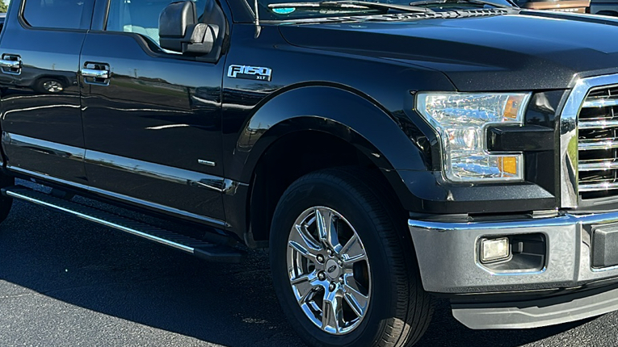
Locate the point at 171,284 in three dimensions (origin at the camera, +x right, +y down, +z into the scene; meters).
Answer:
(-0.79, 0.64, 5.65)

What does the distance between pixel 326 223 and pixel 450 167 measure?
723mm

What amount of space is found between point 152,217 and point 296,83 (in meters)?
1.48

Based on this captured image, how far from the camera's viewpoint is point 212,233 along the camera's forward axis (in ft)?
16.2

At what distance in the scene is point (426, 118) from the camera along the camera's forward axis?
3.77 m

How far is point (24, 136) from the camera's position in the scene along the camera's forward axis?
20.4ft

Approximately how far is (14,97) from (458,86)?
352cm

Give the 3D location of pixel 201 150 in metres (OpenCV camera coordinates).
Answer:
(-0.53, -0.11, 4.81)

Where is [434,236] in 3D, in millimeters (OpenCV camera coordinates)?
(479, 238, 3751)

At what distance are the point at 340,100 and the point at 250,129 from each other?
599 millimetres

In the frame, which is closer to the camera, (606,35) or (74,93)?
(606,35)

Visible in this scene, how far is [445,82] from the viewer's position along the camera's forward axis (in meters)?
3.74

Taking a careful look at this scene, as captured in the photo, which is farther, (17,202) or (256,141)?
(17,202)

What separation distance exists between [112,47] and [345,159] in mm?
1701

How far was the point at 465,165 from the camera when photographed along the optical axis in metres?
3.75

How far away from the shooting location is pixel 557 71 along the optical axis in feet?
12.2

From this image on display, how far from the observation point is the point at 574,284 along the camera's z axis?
377 cm

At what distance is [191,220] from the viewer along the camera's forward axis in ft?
16.5

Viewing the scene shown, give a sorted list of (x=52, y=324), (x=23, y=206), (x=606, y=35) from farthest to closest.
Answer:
1. (x=23, y=206)
2. (x=52, y=324)
3. (x=606, y=35)

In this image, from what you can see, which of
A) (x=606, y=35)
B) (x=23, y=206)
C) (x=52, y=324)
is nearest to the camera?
(x=606, y=35)

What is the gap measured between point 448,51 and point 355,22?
78 cm

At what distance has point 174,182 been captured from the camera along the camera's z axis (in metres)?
5.03
